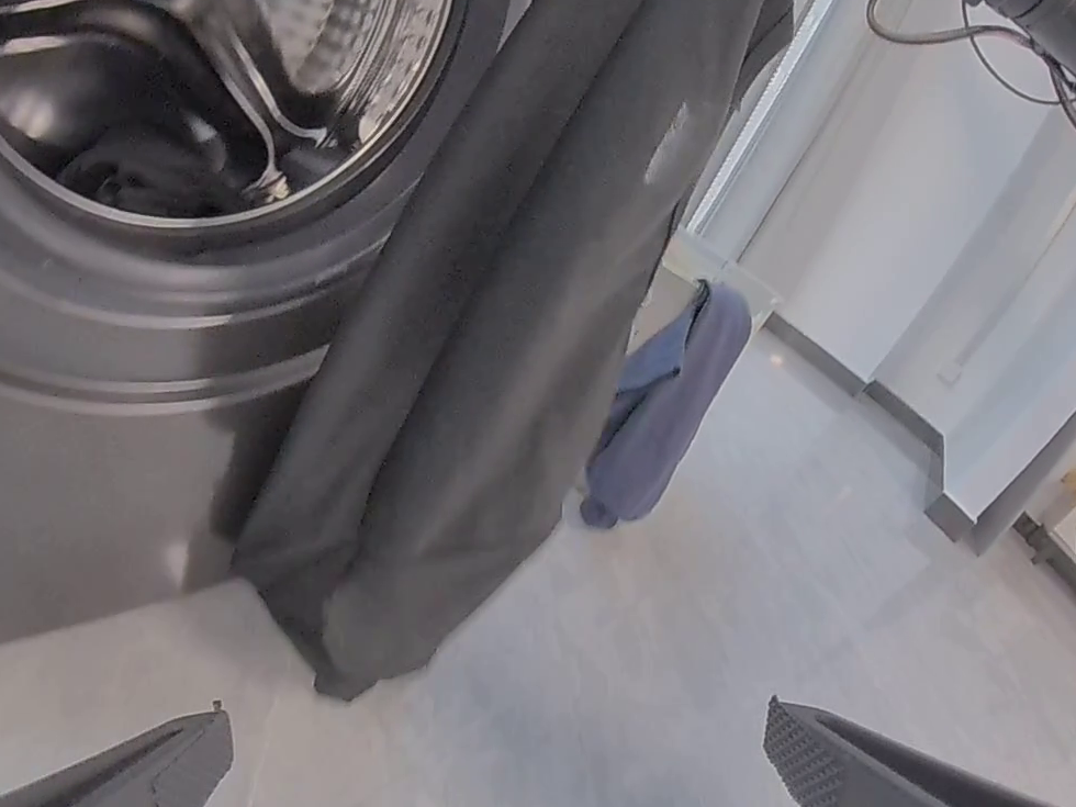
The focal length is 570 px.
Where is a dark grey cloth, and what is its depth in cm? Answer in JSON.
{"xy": [447, 423], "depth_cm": 29.5}
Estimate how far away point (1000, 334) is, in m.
1.86
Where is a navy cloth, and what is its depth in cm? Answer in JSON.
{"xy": [674, 376], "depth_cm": 65.3}
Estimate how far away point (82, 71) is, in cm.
37.5
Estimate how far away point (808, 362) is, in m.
2.22
